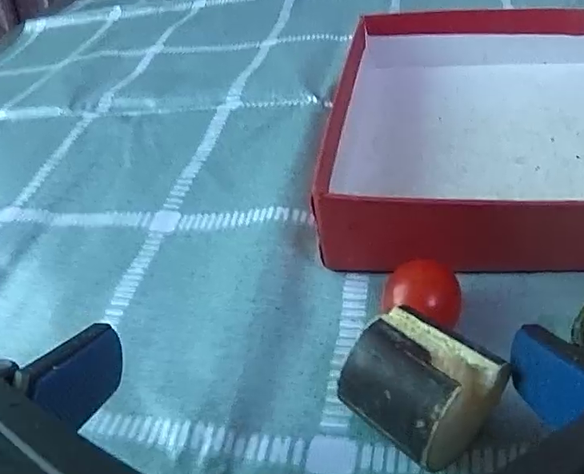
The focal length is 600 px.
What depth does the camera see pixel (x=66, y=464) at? 7.0 cm
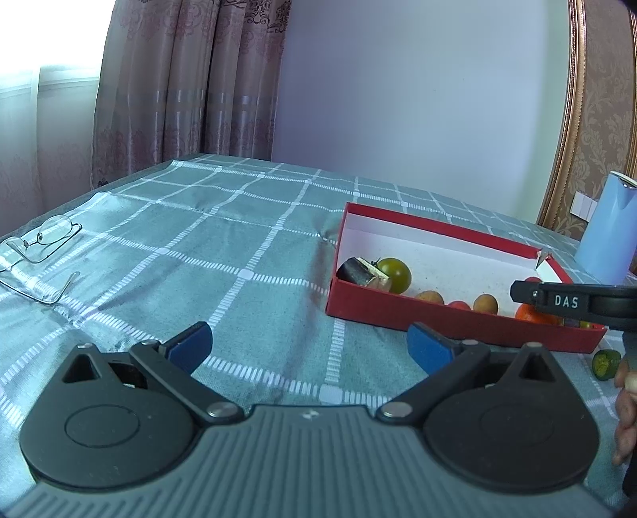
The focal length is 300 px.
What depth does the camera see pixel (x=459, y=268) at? 32.6 cm
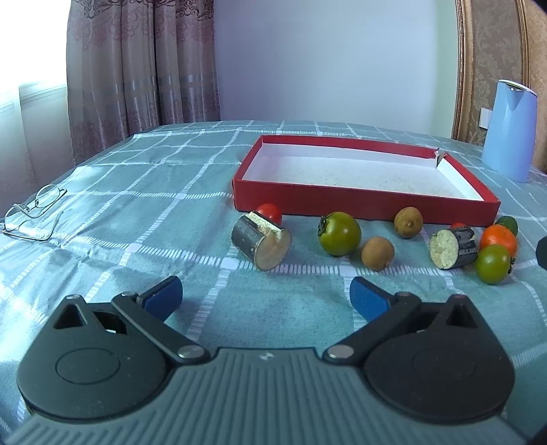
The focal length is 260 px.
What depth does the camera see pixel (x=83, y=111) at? 64.2 cm
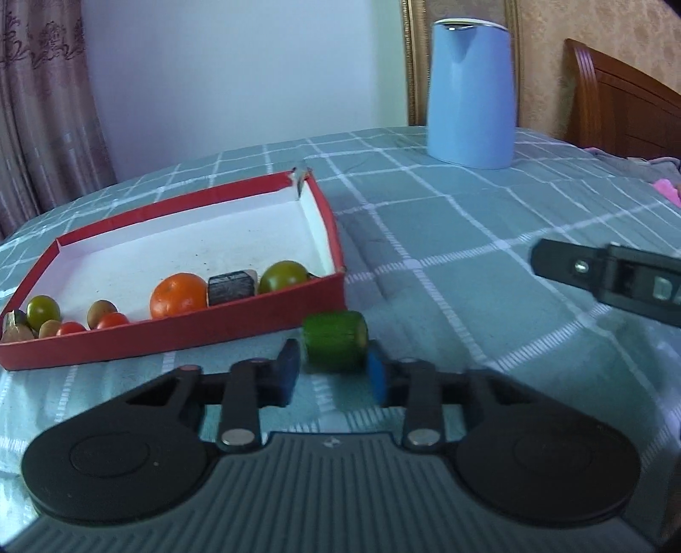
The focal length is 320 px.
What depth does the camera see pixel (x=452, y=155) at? 43.2 cm
